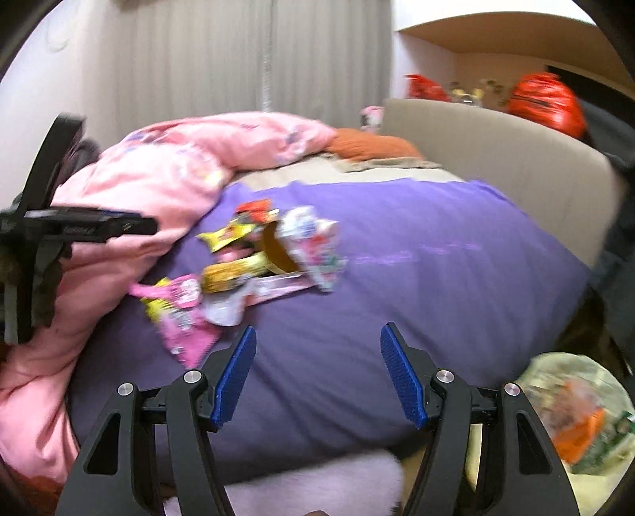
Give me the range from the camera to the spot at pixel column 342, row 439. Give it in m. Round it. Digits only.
0.17
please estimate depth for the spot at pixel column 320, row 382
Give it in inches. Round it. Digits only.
8
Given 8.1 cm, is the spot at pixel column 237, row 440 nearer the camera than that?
No
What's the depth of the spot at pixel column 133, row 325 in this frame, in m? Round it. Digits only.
0.25
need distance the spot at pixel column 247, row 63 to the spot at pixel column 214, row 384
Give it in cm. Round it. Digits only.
226
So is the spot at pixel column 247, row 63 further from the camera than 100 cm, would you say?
Yes
